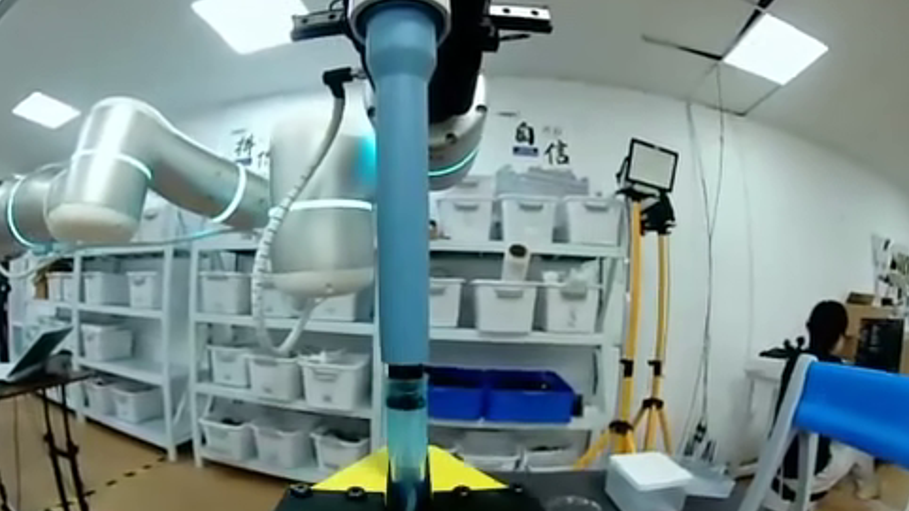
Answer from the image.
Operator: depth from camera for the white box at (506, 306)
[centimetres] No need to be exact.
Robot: 174
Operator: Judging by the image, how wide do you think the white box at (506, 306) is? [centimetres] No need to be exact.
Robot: 27
